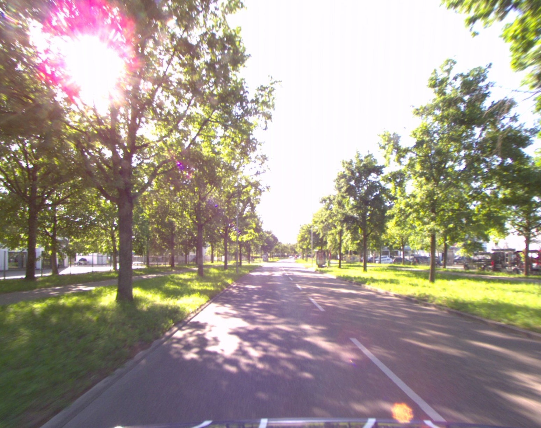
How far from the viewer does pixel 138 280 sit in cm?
1933

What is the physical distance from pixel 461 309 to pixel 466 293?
15.4 feet

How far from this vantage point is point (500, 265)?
32958 mm

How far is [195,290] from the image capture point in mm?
13937

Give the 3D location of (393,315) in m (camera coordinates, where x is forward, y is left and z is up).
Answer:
(8.63, -3.44, -2.85)

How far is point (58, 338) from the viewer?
5.97m

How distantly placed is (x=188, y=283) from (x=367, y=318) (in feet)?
39.1

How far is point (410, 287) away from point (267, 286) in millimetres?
7122

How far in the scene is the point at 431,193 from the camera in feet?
44.9

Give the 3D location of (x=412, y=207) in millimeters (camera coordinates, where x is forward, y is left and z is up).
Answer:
(15524, -6753, 252)

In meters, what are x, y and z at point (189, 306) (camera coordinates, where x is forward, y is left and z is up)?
(9.70, 2.57, -2.93)

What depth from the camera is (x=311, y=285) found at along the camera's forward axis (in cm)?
1722

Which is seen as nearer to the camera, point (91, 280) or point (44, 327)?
point (44, 327)

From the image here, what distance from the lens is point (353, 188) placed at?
26260 mm

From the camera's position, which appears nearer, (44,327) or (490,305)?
(44,327)

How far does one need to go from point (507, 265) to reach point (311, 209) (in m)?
29.7

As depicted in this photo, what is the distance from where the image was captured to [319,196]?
38.0 meters

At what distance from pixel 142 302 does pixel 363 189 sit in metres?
19.4

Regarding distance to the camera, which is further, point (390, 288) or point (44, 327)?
point (390, 288)

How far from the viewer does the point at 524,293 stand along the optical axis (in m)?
12.5

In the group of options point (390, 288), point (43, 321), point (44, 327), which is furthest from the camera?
point (390, 288)

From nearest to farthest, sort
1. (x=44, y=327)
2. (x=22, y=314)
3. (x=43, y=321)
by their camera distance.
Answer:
(x=44, y=327) < (x=43, y=321) < (x=22, y=314)

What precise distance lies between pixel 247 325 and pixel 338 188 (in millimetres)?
22117
